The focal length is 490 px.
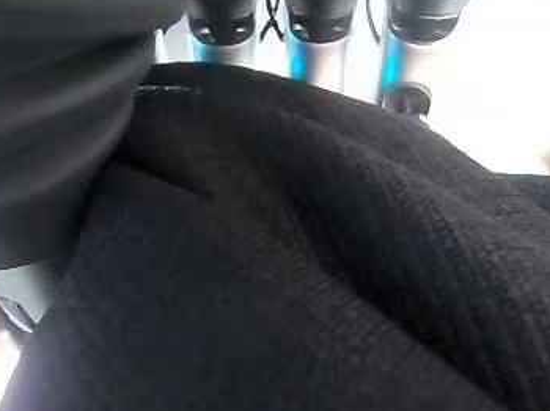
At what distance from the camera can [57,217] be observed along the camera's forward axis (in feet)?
0.237

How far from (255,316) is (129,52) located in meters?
0.039

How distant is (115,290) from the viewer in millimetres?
64

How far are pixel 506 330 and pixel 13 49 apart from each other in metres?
0.067

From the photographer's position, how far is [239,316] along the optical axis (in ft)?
0.197

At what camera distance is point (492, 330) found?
0.062 m

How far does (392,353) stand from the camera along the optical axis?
0.202ft

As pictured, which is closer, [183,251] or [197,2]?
[183,251]

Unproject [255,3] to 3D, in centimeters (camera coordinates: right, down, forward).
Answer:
(-0.5, -4.8, 12.2)

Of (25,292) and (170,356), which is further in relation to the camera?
(25,292)

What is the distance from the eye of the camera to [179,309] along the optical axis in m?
0.060

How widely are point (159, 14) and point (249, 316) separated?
0.042 m

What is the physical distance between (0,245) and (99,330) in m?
0.024

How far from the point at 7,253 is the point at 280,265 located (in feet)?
0.136

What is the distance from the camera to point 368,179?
71mm

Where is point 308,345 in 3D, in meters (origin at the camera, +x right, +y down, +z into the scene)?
(0.004, 0.017, 0.060)

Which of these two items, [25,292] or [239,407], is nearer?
[239,407]

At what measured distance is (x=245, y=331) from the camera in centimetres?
5.9

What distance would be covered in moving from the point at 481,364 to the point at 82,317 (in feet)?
0.166

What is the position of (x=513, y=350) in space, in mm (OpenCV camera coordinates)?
(29, 18, 61)

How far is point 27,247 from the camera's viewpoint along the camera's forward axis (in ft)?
0.240
